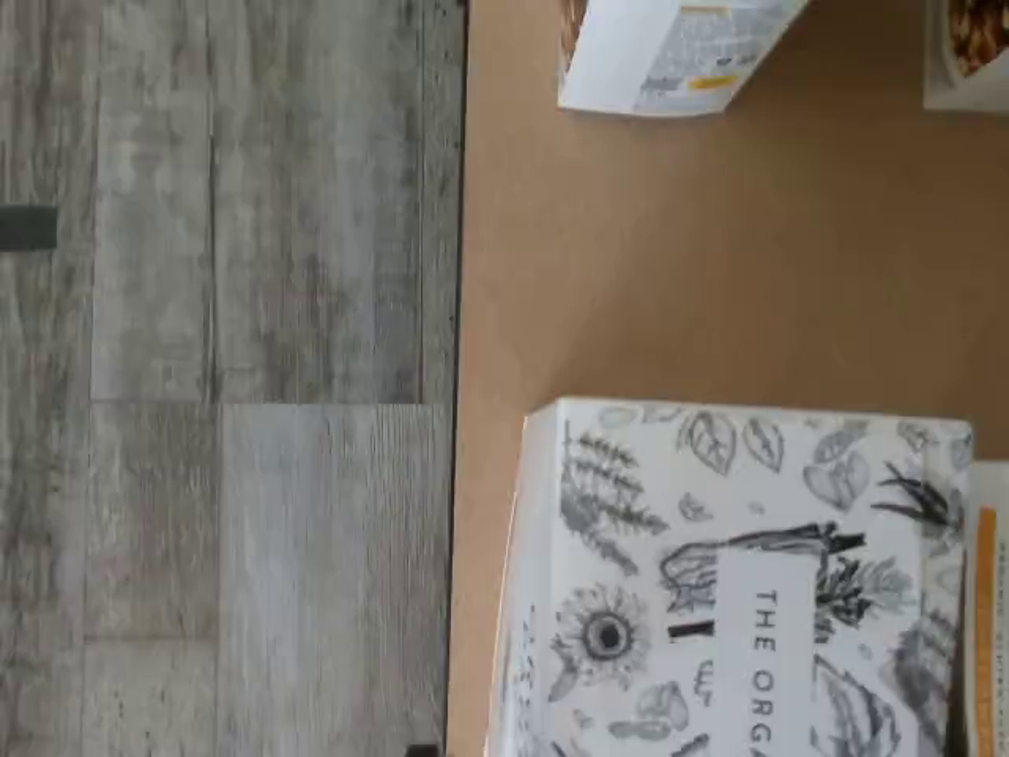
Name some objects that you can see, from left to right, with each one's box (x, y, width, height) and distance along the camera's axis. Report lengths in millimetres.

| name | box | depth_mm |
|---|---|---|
| white floral box | [486, 399, 487, 358] | 141 |
| white food carton | [558, 0, 249, 117] | 278 |

